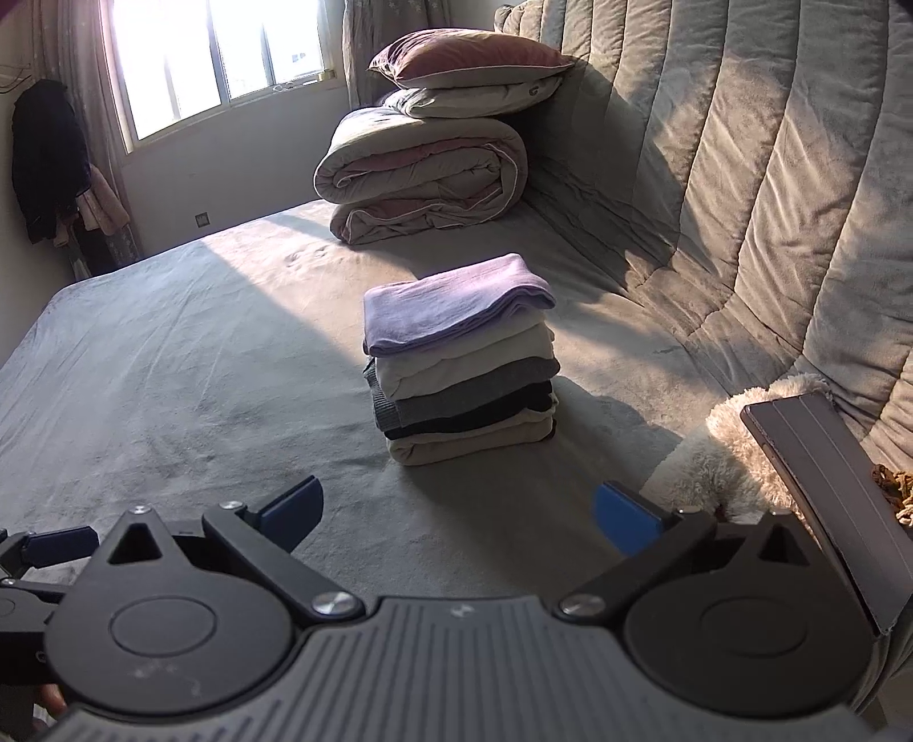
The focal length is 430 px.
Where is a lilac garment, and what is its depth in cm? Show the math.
Pixel: (407, 315)
Edge pixels: (364, 326), (546, 281)
Apparent size = sqrt((546 - 364)^2 + (326 - 281)^2) = 187 px
True size: about 17.6 cm
Distance from the camera = focal length * true size / apparent size = 430 * 17.6 / 187 = 40.5 cm
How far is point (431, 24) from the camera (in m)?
1.742
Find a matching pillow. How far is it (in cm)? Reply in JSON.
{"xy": [435, 57], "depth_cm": 73.9}
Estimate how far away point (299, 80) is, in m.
1.904
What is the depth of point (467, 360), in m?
0.411
